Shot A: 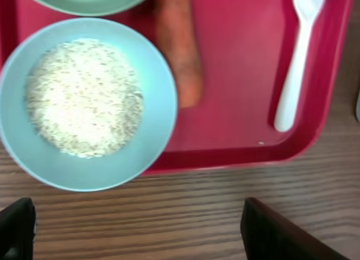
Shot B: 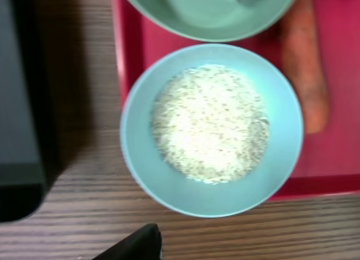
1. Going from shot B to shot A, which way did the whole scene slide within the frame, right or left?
Left.
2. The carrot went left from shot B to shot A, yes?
Yes.
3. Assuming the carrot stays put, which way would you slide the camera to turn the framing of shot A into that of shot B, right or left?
Left.
